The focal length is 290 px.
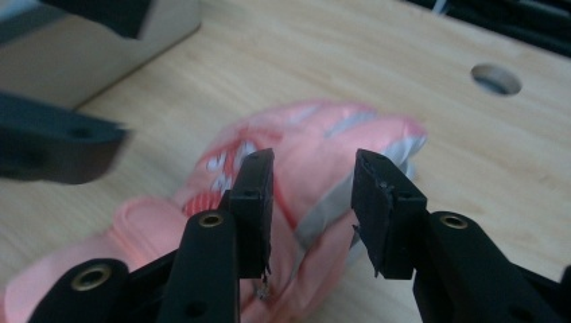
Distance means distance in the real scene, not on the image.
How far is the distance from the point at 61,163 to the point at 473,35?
0.420m

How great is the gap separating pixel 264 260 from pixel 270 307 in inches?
1.42

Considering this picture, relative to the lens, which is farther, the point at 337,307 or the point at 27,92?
the point at 27,92

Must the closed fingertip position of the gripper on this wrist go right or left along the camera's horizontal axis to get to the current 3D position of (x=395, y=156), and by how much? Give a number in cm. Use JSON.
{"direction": "right", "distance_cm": 4.4}

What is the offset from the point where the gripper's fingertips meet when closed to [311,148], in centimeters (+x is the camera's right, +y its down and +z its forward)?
(0.3, -1.2, 2.1)

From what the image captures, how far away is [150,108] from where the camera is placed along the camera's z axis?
262mm

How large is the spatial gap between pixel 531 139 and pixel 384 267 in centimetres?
27.0

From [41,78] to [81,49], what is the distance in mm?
37

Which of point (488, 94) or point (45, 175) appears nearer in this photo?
point (45, 175)

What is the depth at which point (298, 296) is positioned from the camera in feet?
0.392

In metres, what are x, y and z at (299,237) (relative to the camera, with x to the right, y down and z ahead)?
(0.006, 0.031, 0.120)

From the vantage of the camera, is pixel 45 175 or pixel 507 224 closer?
pixel 45 175

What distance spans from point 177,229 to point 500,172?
0.842 feet

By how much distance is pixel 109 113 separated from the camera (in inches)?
10.11

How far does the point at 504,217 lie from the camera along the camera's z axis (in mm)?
216

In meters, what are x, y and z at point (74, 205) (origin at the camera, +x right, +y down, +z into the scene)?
(-0.151, 0.032, 0.208)

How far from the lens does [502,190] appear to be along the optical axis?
22.9 centimetres

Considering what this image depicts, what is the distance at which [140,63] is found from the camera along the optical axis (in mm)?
288

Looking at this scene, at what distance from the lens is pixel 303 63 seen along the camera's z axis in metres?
0.305

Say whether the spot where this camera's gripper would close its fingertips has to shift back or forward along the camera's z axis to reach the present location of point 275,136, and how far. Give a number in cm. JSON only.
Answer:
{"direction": "forward", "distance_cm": 2.7}

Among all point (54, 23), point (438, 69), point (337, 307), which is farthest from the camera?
point (438, 69)

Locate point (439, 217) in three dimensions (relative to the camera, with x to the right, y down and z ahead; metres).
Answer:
(0.037, 0.014, 0.070)

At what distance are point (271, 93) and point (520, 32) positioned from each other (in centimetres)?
172.5

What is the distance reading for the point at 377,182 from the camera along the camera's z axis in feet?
0.267

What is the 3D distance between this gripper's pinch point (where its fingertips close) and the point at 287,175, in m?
0.015

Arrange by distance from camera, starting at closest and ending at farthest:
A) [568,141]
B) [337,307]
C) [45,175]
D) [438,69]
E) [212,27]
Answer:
[45,175], [337,307], [568,141], [438,69], [212,27]

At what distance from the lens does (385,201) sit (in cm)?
7.5
